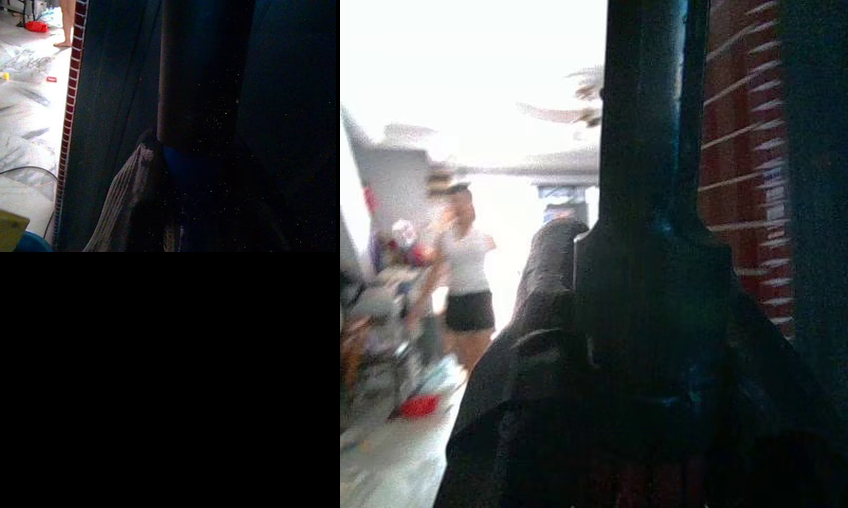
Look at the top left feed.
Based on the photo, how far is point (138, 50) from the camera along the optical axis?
339 mm

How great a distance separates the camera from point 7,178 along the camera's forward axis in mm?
850

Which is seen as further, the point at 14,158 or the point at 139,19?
the point at 14,158

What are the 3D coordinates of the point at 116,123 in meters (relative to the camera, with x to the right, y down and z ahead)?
(-0.100, -0.001, 0.414)

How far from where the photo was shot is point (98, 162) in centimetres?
47.3

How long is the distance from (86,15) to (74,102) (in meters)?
0.16

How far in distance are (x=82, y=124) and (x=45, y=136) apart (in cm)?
77.8

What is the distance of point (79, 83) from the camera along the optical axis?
0.39m

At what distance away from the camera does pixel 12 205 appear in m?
0.78

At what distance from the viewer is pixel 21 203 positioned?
2.619 feet

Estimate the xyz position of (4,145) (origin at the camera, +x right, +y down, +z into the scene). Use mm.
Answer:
(-743, 98, 956)

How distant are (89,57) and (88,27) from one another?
0.05m

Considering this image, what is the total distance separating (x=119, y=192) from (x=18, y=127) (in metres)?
1.24

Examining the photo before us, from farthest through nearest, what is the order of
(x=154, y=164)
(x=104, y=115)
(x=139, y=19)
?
(x=104, y=115) → (x=139, y=19) → (x=154, y=164)

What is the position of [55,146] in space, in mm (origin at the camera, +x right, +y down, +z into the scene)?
(-556, 112, 1042)

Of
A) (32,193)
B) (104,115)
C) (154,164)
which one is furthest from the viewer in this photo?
(32,193)

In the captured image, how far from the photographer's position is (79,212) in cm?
59.2

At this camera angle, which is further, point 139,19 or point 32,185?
point 32,185

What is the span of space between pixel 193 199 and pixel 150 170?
1.7 cm

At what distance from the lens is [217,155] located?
6.2cm

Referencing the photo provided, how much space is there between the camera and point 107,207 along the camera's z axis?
61 millimetres

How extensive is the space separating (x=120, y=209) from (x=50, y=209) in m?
0.92

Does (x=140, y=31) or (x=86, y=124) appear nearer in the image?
(x=140, y=31)
